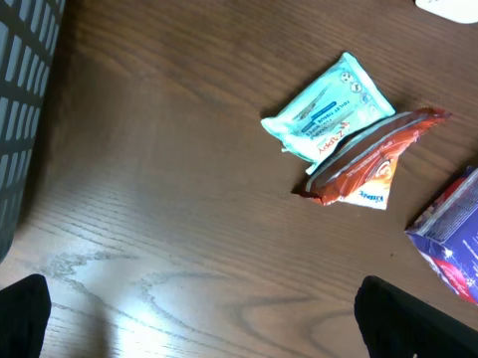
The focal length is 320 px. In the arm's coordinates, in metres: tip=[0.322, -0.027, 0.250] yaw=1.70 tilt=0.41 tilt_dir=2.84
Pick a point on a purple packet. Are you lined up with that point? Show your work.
Purple packet: at (462, 234)
Going straight down, the gripper lands at: (157, 190)
Offset right in the image: about 0.326 m
Offset up in the image: about -0.043 m
Image right, in the arm's axes = (cos(yaw), sin(yaw)) = (cos(1.70), sin(1.70)) = (-0.129, 0.992)
Image up, in the arm's axes = (-sin(yaw), cos(yaw)) = (-0.992, -0.129)
Move = offset right * image right + offset up * image up = 0.326 * (-0.129, 0.992) + (-0.043) * (-0.992, -0.129) = (0.001, 0.329) m
New position = tip + move = (0.322, -0.027) + (0.001, 0.329) = (0.323, 0.302) m
Distance to move = sqrt(0.001^2 + 0.329^2) = 0.329 m
Lined up (within 0.02 m)? 0.329 >= 0.02, so no
